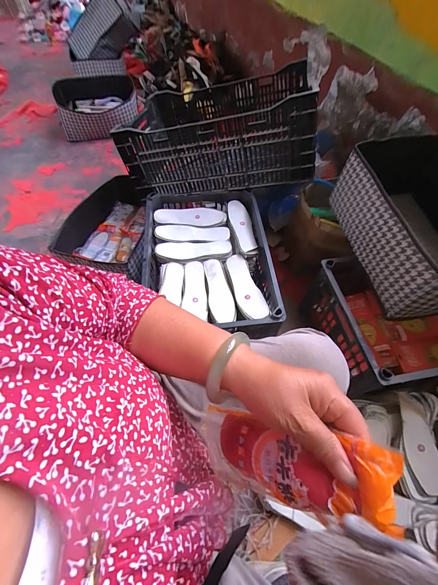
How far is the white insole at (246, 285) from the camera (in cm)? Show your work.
Edge pixels: (229, 256), (259, 319)
True size ≈ 19.1 cm
Apparent size = √((259 − 229)² + (319 − 256)²) = 70 px
Focal length ≈ 270 px
Distance = focal length × true size / apparent size = 270 × 19.1 / 70 = 73.7 cm
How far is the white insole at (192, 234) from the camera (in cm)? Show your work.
Edge pixels: (154, 232), (230, 234)
True size ≈ 23.8 cm
Apparent size = √((230 − 154)² + (234 − 232)²) = 76 px
Distance = focal length × true size / apparent size = 270 × 23.8 / 76 = 84.6 cm
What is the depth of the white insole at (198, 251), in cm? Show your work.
Edge pixels: (154, 252), (232, 250)
True size ≈ 23.6 cm
Apparent size = √((232 − 154)² + (252 − 250)²) = 78 px
Distance = focal length × true size / apparent size = 270 × 23.6 / 78 = 81.7 cm
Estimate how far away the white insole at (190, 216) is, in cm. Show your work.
Edge pixels: (153, 217), (226, 217)
True size ≈ 23.6 cm
Apparent size = 226 − 153 = 73 px
Distance = focal length × true size / apparent size = 270 × 23.6 / 73 = 87.3 cm
